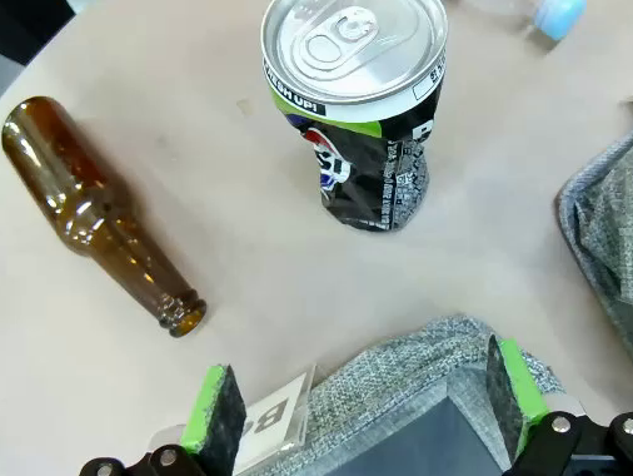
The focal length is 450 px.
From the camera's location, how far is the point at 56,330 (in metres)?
0.28

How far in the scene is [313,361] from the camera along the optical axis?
0.24 meters

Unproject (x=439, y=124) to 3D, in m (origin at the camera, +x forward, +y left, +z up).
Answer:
(0.240, -0.068, 0.063)

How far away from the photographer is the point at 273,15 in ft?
0.40

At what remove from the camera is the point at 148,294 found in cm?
22.9

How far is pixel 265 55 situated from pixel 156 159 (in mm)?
177

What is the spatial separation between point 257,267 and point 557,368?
0.18 metres

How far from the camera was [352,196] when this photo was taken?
19.7 centimetres

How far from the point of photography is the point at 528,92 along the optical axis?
231mm

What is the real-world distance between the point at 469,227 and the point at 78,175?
0.728 feet

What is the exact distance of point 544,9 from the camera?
201mm

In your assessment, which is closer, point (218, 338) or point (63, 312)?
point (218, 338)

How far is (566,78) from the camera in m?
0.23

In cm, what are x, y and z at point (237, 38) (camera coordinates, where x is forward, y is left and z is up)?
(27.4, 5.3, 12.9)

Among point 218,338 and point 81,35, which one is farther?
point 81,35

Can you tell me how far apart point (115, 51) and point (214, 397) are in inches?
11.11

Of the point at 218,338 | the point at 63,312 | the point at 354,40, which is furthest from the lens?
the point at 63,312
